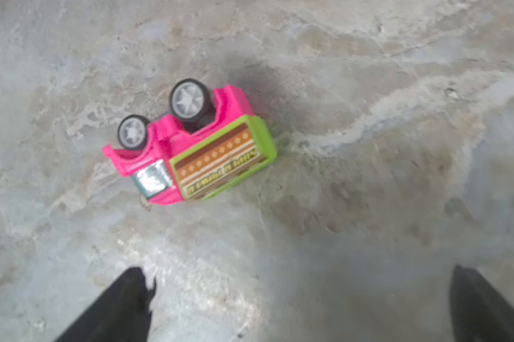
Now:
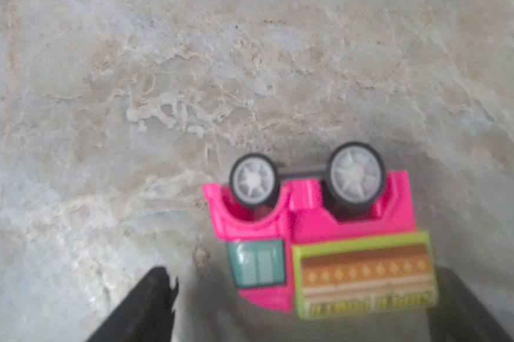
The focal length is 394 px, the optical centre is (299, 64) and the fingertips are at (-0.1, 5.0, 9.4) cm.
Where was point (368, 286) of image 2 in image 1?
[217, 162]
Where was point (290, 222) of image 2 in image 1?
[164, 147]
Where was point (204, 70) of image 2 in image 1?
[107, 78]
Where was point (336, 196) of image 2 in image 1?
[182, 119]
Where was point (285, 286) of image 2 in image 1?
[173, 186]
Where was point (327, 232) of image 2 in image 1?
[188, 143]
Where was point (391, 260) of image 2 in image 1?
[227, 141]
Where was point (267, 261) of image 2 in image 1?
[156, 176]
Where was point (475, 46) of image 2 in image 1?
out of view
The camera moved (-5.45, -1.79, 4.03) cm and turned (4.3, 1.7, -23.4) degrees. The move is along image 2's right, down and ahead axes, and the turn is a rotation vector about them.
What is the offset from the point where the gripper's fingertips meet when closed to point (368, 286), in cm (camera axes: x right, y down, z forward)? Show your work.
Same point in image 1: (217, 162)
Lens distortion: small
With the camera's turn undone = (217, 162) rotated by (-4.3, -1.7, 23.4) degrees = (164, 150)
Shift in x = 164 - 368 = -204 px
Pixels from centre = 164 - 299 = -135 px
Depth = (focal length * move right - pixels from centre * move ahead) / shift = (394 * (-5.45) - (-135) * 4.03) / (-204) = (-2147.3 - (-544.05)) / (-204) = -1603.25 / (-204) = 7.9 cm
Right of the camera: about 1.4 cm
Down from the camera: about 4.2 cm
From the fingertips = (right, down, depth) - fingertips = (1.4, 4.2, 7.9) - (-0.1, 5.0, 9.4) = (1.5, -0.8, -1.5) cm
Between the fingers? maybe
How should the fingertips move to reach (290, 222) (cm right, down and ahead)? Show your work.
Same point in image 1: (164, 147)
Lens distortion: small
With the camera's turn undone = (164, 147) rotated by (-4.3, -1.7, 23.4) degrees = (121, 114)
Shift in x = 121 - 290 = -169 px
Pixels from centre = 121 - 299 = -178 px
Depth = (focal length * move right - pixels from centre * move ahead) / shift = (394 * (-5.45) - (-178) * 4.03) / (-169) = (-2147.3 - (-717.34)) / (-169) = -1429.96 / (-169) = 8.5 cm
Right of the camera: about -0.2 cm
Down from the camera: about 3.2 cm
From the fingertips = (right, down, depth) - fingertips = (-0.2, 3.2, 8.5) - (-0.1, 5.0, 9.4) = (-0.1, -1.8, -0.9) cm
Between the fingers? no
